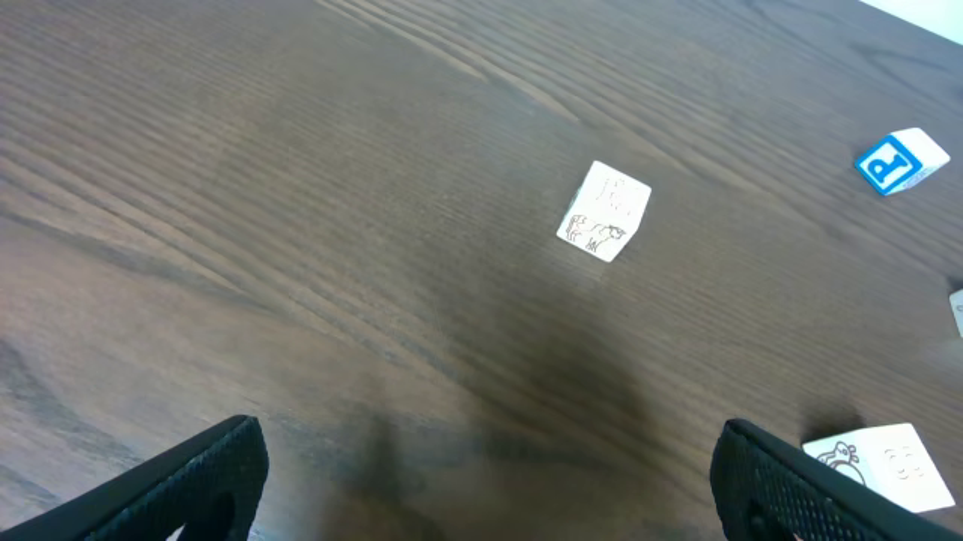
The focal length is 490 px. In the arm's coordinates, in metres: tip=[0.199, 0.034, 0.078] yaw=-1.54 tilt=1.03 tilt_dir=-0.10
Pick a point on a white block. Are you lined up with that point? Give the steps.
White block: pixel (604, 217)
Going straight down, the gripper lands at: (424, 499)
Offset right in the image ~ 0.067 m
Offset up in the image ~ 0.114 m
Image right, in the arm's axes = (cos(yaw), sin(yaw)) = (cos(-1.54), sin(-1.54)) = (0.031, -1.000)
Image up, in the arm's axes = (-sin(yaw), cos(yaw)) = (1.000, 0.031)
Move = offset right * image right + offset up * image up = 0.067 * (0.031, -1.000) + 0.114 * (1.000, 0.031) = (0.116, -0.063) m
Target = tip + move = (0.199, 0.034) + (0.116, -0.063) = (0.315, -0.029) m
Length of the move = sqrt(0.116**2 + (-0.063)**2) = 0.132 m
Lined up (within 0.02 m)? 0.132 >= 0.02, so no
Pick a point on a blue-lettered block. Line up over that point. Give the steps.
Blue-lettered block: pixel (905, 158)
Going straight down, the gripper lands at: (424, 499)
Offset right in the image ~ 0.279 m
Offset up in the image ~ 0.200 m
Image right, in the arm's axes = (cos(yaw), sin(yaw)) = (cos(-1.54), sin(-1.54)) = (0.031, -1.000)
Image up, in the arm's axes = (-sin(yaw), cos(yaw)) = (1.000, 0.031)
Move = offset right * image right + offset up * image up = 0.279 * (0.031, -1.000) + 0.200 * (1.000, 0.031) = (0.209, -0.273) m
Target = tip + move = (0.199, 0.034) + (0.209, -0.273) = (0.408, -0.239) m
Length of the move = sqrt(0.209**2 + (-0.273)**2) = 0.344 m
Lined up before the move (within 0.02 m)? 0.344 >= 0.02, so no
